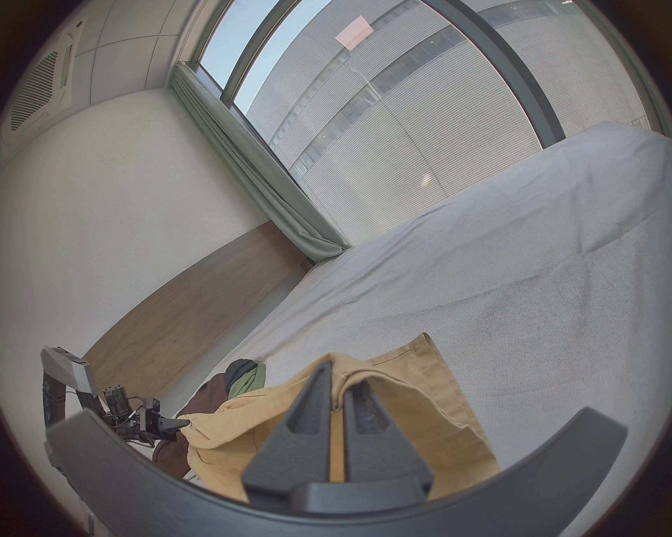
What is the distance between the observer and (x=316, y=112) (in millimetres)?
876

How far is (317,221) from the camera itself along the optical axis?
3.718 ft

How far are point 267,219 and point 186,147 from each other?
88.8 cm

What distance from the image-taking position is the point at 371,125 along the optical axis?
79.9 centimetres

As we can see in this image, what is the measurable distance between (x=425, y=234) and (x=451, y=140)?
58.5 cm

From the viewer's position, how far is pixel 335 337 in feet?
1.223

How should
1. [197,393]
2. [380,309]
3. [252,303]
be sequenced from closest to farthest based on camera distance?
[380,309] → [197,393] → [252,303]

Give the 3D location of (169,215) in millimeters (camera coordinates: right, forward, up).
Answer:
(-988, 836, 323)

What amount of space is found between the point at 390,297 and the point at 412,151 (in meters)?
0.814

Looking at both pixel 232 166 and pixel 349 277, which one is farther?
pixel 232 166

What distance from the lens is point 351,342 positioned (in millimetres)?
324

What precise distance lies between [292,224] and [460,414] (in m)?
1.177

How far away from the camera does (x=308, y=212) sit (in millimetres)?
1117

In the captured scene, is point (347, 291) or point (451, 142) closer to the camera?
point (347, 291)

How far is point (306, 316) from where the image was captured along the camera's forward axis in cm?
57.4

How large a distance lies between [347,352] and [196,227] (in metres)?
1.143

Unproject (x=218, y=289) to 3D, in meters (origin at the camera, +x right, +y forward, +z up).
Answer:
(-0.631, 0.885, -0.113)

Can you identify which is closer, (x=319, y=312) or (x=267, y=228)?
(x=319, y=312)

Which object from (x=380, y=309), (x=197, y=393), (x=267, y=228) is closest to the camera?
(x=380, y=309)

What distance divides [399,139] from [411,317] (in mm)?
913

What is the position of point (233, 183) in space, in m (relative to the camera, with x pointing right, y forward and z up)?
(-0.748, 1.178, 0.639)

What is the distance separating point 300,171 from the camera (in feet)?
3.695

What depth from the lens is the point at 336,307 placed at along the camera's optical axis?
50.2 centimetres
